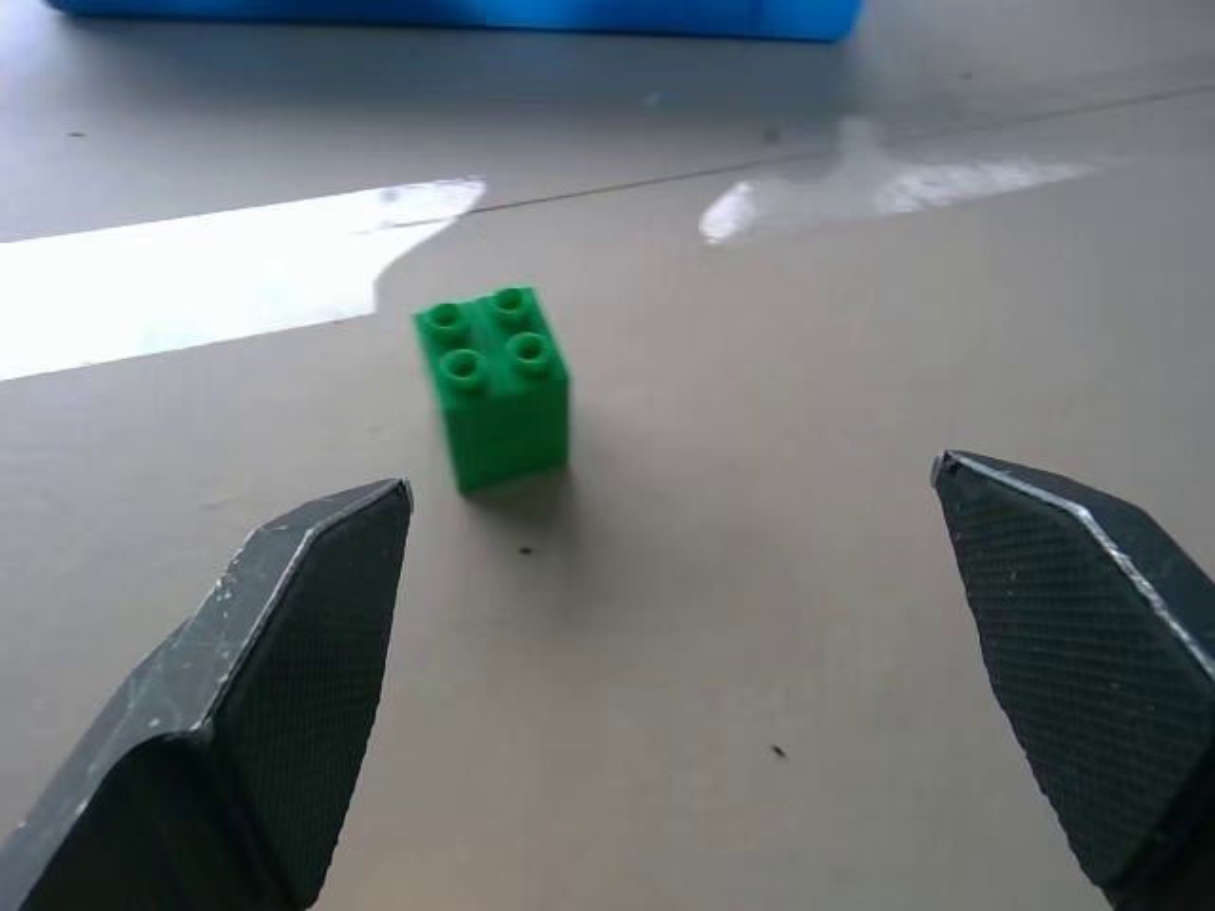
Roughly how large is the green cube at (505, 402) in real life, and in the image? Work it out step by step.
Physical size ≈ 4.1 cm
Edge pixels: (478, 297), (524, 475)
Size in pixels = √((524 - 478)² + (475 - 297)²) = 184 px
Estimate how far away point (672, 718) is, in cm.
14.7
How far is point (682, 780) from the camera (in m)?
0.141
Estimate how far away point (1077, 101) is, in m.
0.273
